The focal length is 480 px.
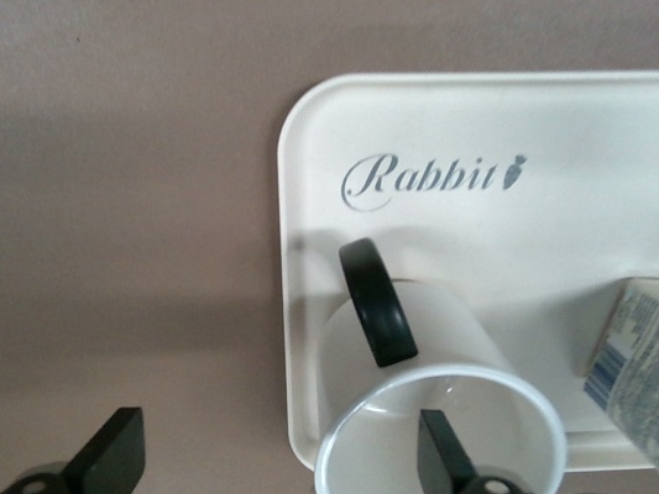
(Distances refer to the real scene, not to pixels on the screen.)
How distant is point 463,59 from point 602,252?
0.399 ft

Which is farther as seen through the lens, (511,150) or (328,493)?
(511,150)

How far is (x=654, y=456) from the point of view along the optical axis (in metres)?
0.212

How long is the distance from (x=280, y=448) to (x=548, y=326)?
0.546 ft

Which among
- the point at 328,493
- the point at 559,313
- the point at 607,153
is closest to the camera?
the point at 328,493

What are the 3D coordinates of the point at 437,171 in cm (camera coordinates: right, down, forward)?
(5.0, -3.6, 22.8)

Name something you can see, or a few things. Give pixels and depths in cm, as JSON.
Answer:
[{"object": "cup", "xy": [406, 363], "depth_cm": 17.2}, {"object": "black handle", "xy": [377, 303], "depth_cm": 17.1}]

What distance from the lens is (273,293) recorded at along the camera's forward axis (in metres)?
0.246

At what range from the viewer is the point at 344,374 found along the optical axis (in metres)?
0.190

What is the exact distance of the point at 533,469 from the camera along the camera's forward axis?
0.632 ft

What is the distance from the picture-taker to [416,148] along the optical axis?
224 mm

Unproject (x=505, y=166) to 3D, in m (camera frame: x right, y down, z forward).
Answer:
(0.083, -0.038, 0.229)

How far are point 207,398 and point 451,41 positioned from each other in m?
0.219

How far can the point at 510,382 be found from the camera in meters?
0.166

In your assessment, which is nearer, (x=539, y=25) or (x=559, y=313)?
(x=539, y=25)

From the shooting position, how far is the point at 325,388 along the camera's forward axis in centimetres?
19.9

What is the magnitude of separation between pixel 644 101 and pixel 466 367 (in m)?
0.154

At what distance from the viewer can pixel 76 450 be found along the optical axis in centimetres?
27.0
